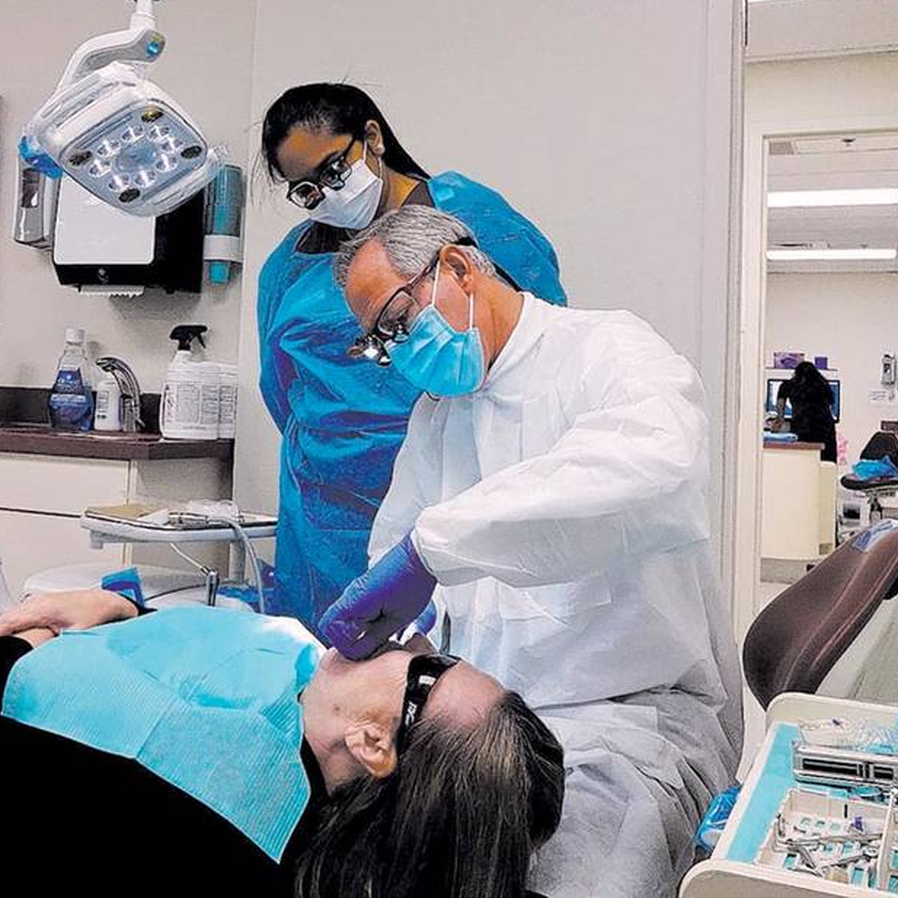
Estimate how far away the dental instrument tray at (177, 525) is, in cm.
199.3
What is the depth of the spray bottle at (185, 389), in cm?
252.7
